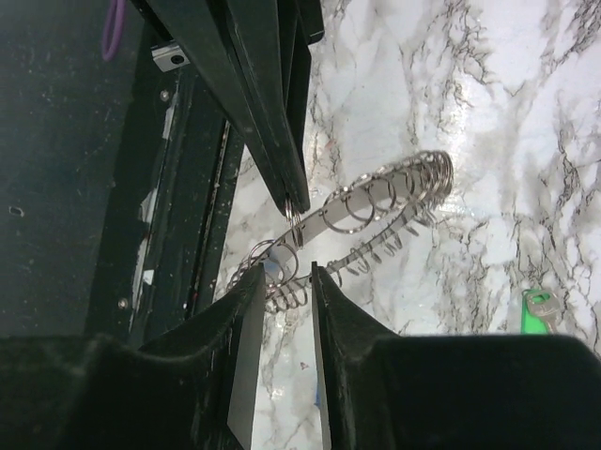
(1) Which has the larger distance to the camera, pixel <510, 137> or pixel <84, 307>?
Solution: Pixel <84, 307>
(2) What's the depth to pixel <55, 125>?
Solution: ~0.45 metres
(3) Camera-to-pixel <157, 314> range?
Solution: ~0.40 metres
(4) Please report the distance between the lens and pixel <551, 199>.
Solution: ~0.32 metres
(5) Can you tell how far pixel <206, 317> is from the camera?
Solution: ~0.09 metres
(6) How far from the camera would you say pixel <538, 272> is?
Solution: ~0.32 metres
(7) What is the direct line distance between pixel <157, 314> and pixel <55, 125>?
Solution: ~0.27 metres
